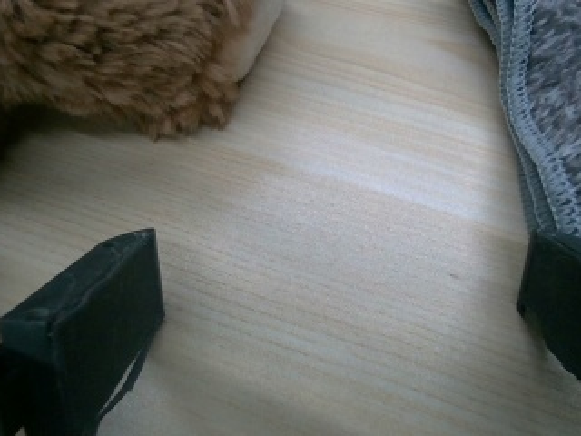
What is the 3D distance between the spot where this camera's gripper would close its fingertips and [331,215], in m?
0.008

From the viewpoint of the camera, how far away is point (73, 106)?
0.352ft

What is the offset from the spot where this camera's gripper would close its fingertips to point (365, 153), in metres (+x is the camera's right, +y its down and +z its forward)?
(0.010, -0.026, 0.007)

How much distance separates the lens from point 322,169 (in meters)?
0.117

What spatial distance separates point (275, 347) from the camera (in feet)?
0.309

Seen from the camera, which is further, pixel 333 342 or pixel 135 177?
pixel 135 177

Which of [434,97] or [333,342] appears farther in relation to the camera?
[434,97]

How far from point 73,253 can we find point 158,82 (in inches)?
2.03

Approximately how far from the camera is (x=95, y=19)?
0.091 m

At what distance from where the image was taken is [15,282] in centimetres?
10.5

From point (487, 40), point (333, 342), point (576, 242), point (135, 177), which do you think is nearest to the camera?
point (576, 242)

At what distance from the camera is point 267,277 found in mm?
103

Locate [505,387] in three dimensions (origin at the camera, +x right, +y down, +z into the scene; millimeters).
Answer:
(49, 39, 88)

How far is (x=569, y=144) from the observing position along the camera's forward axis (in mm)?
95

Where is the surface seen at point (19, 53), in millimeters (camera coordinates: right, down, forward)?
(-63, -38, 93)

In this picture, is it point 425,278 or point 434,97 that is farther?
point 434,97

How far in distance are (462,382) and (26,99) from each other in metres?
0.131

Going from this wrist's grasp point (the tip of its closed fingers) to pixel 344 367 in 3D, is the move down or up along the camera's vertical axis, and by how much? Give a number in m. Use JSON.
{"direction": "down", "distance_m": 0.028}

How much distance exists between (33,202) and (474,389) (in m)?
0.127

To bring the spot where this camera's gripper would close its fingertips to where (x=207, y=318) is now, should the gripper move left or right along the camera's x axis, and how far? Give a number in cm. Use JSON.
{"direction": "left", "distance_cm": 3.3}

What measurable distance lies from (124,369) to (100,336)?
0.011 meters

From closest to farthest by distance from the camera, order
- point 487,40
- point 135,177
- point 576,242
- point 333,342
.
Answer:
point 576,242 → point 333,342 → point 135,177 → point 487,40

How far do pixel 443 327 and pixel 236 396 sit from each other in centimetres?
5.1

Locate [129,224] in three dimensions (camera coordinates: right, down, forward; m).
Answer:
(-0.045, 0.002, 0.112)

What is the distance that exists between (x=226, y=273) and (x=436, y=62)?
0.102 meters

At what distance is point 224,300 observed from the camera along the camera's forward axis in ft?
0.328

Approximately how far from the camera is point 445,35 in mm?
143
